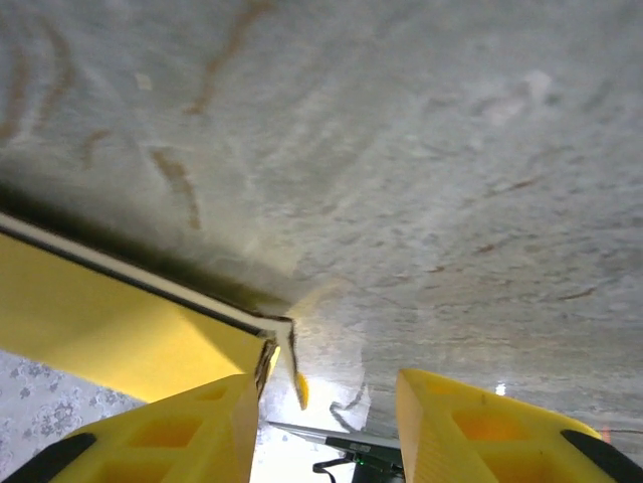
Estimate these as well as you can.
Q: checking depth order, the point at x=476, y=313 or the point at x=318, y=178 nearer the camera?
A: point at x=318, y=178
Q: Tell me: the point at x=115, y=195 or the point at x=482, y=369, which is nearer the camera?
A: point at x=115, y=195
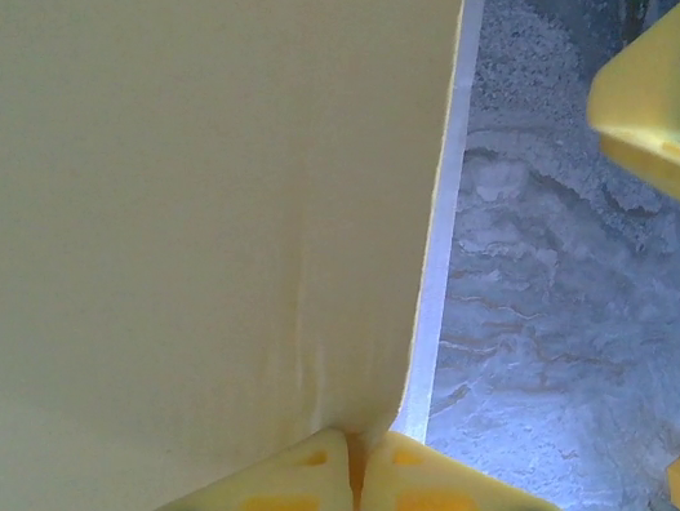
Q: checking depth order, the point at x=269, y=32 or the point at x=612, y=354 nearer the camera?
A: point at x=269, y=32
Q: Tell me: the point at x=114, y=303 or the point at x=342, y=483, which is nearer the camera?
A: point at x=342, y=483
